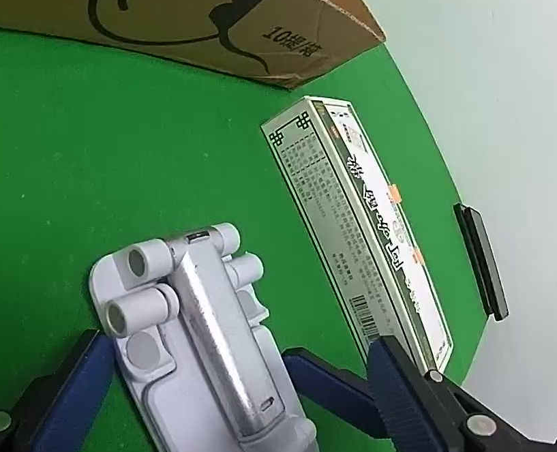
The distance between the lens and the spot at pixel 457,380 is 366mm.
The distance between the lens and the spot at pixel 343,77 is 399mm.
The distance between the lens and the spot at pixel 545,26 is 535mm.
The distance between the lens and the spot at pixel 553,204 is 569mm.
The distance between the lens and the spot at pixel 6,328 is 99mm.
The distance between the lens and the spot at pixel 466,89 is 632mm.
